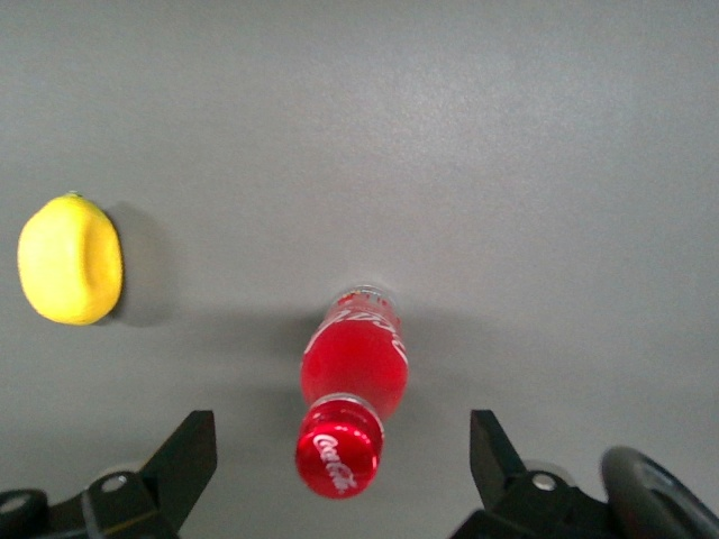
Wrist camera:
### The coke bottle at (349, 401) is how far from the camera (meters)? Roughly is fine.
0.14

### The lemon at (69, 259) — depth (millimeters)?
263

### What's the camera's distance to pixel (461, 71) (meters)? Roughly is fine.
0.28

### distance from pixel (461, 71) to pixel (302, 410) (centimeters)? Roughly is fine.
26

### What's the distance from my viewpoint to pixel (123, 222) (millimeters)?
303

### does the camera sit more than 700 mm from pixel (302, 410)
nope

